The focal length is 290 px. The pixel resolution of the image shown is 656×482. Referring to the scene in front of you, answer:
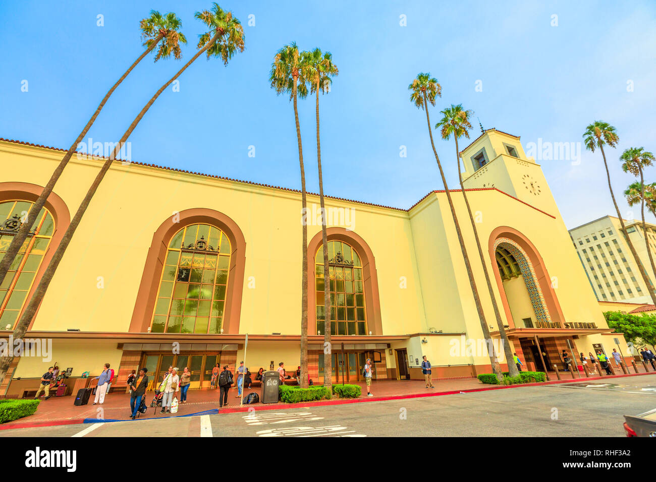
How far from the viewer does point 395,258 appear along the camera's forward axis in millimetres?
26406

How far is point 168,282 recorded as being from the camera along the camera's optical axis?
19922 millimetres

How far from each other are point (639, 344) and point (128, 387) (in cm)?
5120

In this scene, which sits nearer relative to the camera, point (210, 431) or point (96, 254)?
point (210, 431)

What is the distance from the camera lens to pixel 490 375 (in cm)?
1673

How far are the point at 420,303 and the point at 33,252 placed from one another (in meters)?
27.5

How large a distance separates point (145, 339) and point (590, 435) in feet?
64.5

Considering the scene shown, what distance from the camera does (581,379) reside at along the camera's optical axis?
17922 mm

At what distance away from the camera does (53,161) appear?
19.0 metres

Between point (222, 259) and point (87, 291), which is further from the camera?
point (222, 259)

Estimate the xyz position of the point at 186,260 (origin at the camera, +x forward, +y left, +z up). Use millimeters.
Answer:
(20844, 10185, -1434)

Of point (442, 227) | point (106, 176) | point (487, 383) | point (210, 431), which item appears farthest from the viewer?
point (442, 227)

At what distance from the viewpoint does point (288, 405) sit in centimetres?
1198

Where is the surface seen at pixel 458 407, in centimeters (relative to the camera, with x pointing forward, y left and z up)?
(1020, -459, -586)

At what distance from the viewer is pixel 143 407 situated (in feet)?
35.6

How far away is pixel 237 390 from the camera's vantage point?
16.1m

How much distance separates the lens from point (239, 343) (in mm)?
18953

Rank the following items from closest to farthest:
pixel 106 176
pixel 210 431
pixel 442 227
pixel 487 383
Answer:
pixel 210 431
pixel 487 383
pixel 106 176
pixel 442 227

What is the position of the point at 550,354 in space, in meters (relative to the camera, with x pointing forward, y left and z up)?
(24.62, -18.90, -9.67)

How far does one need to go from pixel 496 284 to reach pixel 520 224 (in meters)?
8.85

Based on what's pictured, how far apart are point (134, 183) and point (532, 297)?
112 ft

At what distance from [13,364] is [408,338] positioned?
23531mm

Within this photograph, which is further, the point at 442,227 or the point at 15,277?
the point at 442,227
